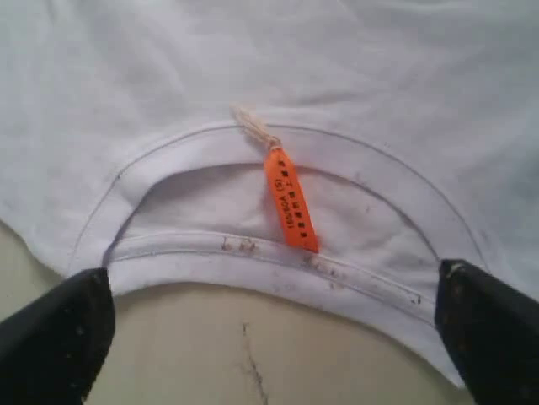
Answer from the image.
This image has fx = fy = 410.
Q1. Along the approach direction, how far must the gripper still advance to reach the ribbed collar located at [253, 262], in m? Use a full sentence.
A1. The fingertips would draw level with the ribbed collar located at [253, 262] after a forward move of 0.076 m.

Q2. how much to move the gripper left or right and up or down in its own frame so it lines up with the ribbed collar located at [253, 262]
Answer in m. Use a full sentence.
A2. It's 0.009 m to the left and 0.036 m down in the gripper's frame.

